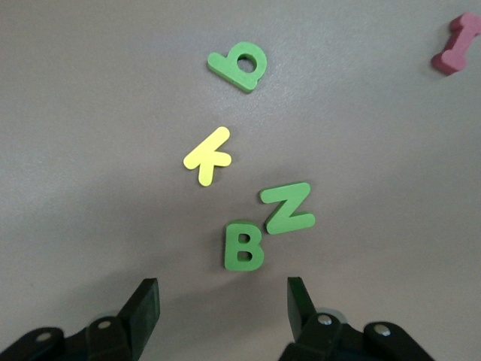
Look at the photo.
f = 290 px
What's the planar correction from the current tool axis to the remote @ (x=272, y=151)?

This image doesn't seem to have a remote in it.

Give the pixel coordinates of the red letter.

(x=454, y=44)

